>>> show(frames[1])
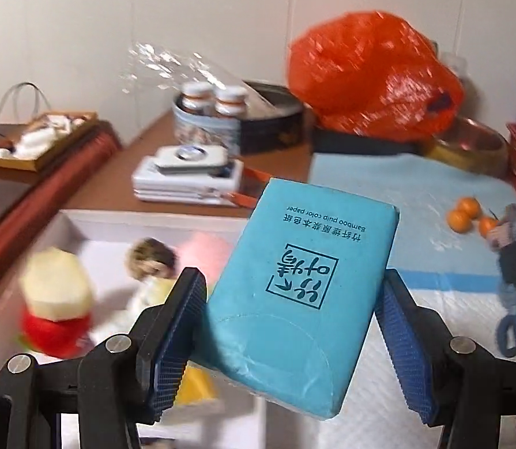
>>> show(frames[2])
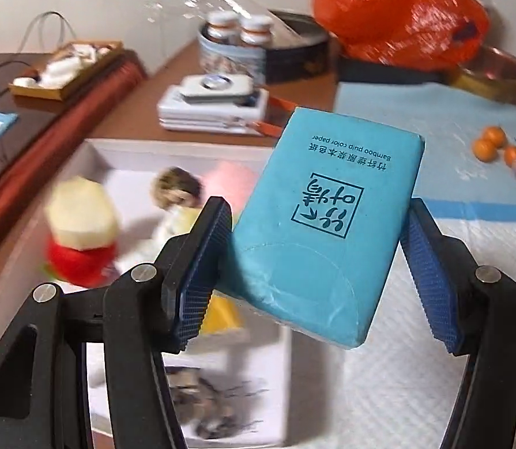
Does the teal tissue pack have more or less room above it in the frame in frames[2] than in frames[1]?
less

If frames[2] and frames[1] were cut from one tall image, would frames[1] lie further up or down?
up

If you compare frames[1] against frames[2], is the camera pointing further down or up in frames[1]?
up

